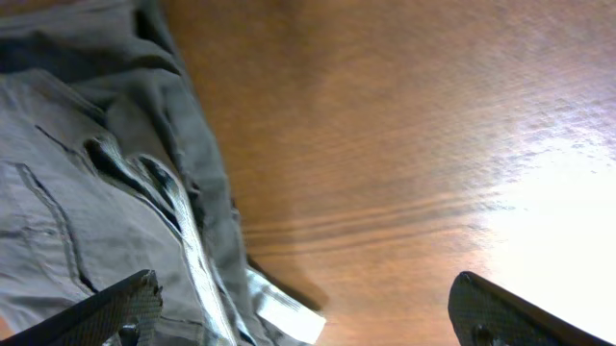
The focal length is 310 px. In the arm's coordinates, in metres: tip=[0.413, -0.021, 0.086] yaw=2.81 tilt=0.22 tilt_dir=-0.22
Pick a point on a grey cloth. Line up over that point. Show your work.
Grey cloth: at (114, 185)
Going straight down, the gripper lands at: (343, 159)
Gap right in the image ≈ -0.130 m
Gap up in the image ≈ -0.014 m
Image right, in the arm's axes = (cos(yaw), sin(yaw)) = (cos(2.81), sin(2.81)) = (-0.946, 0.326)
Image up, in the arm's axes = (-sin(yaw), cos(yaw)) = (-0.326, -0.946)
Move = gap right · image right + gap up · image up = -0.130 · (-0.946, 0.326) + (-0.014) · (-0.326, -0.946) = (0.128, -0.029) m
Goal = tip + move = (0.413, -0.021) + (0.128, -0.029) = (0.541, -0.050) m
Distance to move = √(0.128² + (-0.029)²) = 0.131 m
Lined up before the move (within 0.02 m)? 0.131 ≥ 0.02, so no
